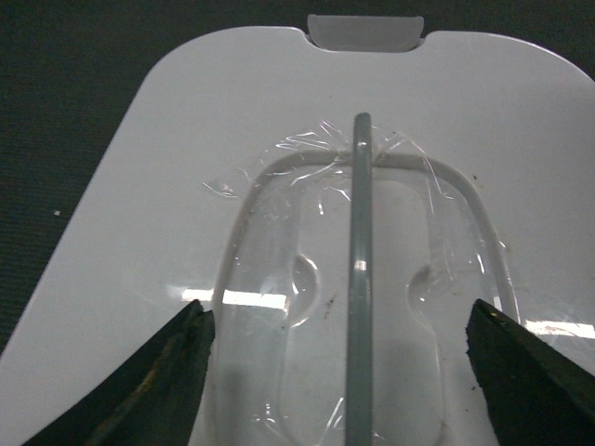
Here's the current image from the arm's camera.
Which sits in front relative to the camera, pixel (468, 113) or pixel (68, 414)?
Pixel (68, 414), it seems.
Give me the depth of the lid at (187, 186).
It's 15.1 cm away.
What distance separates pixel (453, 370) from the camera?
That's 11.1 cm.
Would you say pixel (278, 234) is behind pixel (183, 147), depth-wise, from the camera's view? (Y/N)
N.
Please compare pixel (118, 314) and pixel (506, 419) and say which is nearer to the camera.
Pixel (506, 419), it seems.
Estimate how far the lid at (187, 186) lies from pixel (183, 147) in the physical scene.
Best guess: 2.2 cm.
